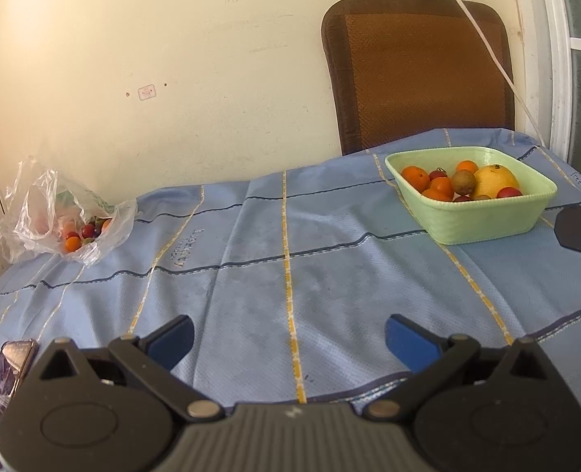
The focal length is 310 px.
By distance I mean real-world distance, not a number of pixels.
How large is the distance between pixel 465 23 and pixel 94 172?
772 millimetres

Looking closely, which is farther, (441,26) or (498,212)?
(441,26)

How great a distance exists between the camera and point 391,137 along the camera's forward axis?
19.72 inches

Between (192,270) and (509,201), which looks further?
(192,270)

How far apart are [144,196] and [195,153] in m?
0.14

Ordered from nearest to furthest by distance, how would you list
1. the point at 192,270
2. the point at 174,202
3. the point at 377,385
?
the point at 377,385
the point at 192,270
the point at 174,202

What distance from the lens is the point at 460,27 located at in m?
0.38

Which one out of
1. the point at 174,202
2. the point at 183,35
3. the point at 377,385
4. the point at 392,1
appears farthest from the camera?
the point at 174,202

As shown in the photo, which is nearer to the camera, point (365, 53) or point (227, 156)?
point (365, 53)

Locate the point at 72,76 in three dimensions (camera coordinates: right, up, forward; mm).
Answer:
(-423, 314, 417)

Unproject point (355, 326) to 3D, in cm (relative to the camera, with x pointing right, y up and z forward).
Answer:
(4.8, -6.6, 21.3)

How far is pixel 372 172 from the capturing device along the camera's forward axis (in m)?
0.46

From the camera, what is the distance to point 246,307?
0.25 metres

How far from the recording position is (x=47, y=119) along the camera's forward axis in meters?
0.45

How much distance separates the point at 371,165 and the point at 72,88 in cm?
58.6

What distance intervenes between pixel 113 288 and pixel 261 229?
193 mm

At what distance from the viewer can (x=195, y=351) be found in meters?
0.22

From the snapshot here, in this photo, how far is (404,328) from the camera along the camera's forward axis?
11.9 cm

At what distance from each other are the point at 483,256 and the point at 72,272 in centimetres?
51.5

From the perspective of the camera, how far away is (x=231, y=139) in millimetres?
515

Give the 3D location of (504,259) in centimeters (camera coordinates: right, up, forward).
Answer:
(19.9, -2.1, 23.2)

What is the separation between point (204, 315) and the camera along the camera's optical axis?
0.831 feet

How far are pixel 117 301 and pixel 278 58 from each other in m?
0.43
